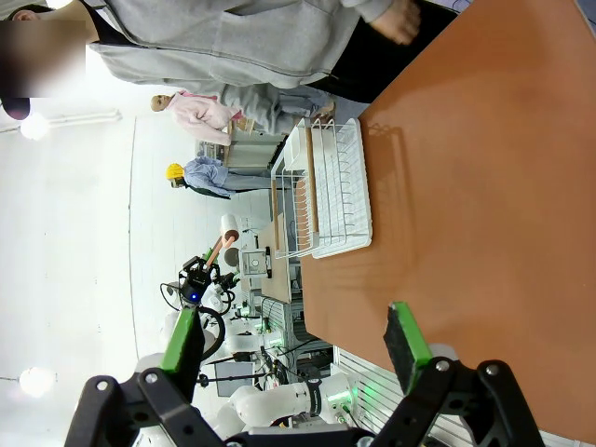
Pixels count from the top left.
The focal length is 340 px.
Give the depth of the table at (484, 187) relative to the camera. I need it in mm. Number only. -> 422
